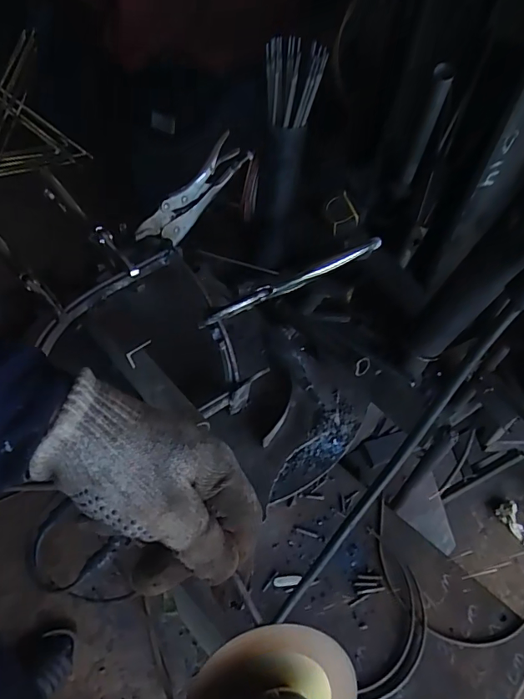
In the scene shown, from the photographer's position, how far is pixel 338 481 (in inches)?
32.10

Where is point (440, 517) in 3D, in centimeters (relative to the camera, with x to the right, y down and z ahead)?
(43.8, 41.3, 117.9)

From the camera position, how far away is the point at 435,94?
56.6cm

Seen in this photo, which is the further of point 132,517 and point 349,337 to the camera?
point 349,337

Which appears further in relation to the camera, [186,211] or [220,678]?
[186,211]

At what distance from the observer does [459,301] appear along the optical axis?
51.2 centimetres

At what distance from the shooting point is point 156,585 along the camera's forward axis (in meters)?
0.254

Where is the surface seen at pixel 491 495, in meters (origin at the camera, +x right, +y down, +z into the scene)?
(0.669, 0.425, 1.402)

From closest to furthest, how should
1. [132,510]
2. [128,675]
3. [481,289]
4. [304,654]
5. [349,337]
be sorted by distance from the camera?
[132,510], [304,654], [481,289], [349,337], [128,675]

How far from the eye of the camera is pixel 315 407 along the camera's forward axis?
0.530 m

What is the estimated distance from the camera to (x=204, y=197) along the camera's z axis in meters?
0.553

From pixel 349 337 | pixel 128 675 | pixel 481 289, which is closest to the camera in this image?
pixel 481 289

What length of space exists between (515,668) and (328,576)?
10.53 inches

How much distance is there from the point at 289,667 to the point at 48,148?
2494mm

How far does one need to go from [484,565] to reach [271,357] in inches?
43.15

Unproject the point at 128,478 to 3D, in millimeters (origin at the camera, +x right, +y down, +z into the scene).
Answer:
(-66, 64, 237)

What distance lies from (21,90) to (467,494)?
242.9 cm

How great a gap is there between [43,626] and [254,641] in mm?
1046

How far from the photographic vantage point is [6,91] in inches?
82.64

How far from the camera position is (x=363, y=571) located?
72.7cm

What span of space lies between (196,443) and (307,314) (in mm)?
388

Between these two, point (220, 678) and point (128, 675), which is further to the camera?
point (128, 675)

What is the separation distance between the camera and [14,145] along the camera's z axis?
2255 mm
